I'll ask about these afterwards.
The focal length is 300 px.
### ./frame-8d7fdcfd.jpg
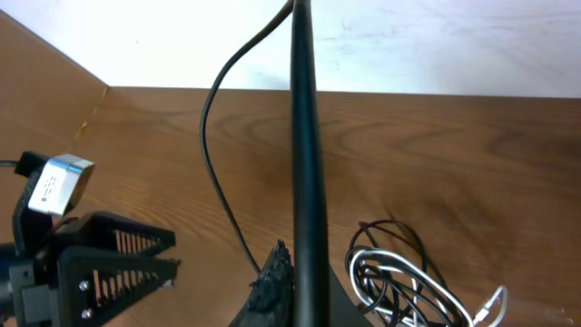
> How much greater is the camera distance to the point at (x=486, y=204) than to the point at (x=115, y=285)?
7.7 inches
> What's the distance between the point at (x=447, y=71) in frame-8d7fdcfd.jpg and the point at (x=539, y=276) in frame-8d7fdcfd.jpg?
12.0 inches
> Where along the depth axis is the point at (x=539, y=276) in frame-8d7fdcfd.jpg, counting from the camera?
14.3 inches
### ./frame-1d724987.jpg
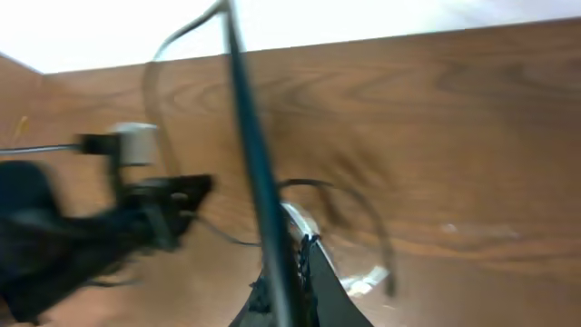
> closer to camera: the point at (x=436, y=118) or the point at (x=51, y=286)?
the point at (x=51, y=286)
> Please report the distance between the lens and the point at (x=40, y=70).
33.4 inches
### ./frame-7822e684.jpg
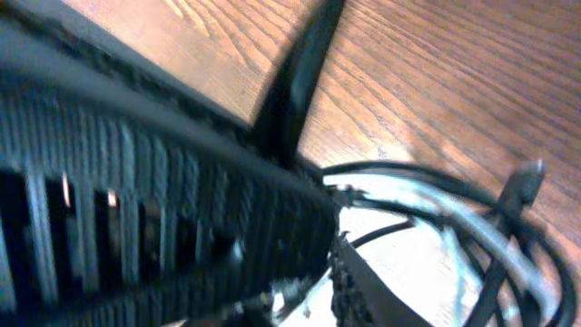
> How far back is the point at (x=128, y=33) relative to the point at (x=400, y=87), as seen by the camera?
8.0 inches
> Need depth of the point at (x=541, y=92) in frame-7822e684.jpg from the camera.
7.2 inches
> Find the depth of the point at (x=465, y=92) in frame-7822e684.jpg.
8.0 inches
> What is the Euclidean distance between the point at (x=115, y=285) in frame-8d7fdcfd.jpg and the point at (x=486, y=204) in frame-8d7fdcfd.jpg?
18.1 inches
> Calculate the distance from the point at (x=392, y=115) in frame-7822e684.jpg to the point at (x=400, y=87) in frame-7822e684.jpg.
0.9 inches
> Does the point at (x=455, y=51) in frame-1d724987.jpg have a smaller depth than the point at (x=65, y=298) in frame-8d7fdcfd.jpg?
no
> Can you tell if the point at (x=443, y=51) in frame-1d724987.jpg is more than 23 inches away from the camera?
no
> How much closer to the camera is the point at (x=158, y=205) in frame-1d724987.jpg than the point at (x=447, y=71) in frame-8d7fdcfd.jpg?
7.2 inches
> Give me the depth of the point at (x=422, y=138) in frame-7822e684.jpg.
8.5 inches
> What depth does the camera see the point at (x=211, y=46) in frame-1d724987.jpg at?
23.9 inches
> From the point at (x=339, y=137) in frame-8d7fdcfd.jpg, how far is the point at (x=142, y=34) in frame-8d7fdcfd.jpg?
18.4 inches
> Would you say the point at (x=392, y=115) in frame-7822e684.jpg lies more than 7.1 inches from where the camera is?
yes
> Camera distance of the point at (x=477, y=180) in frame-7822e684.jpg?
7.8 inches
